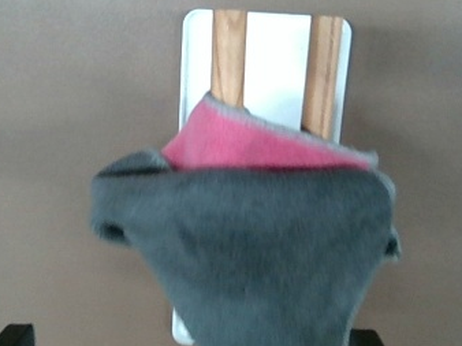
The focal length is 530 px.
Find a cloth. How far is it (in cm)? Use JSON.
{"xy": [267, 250], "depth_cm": 22.8}
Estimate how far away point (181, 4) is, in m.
0.34
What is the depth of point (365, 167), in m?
0.24
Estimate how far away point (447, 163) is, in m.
0.36
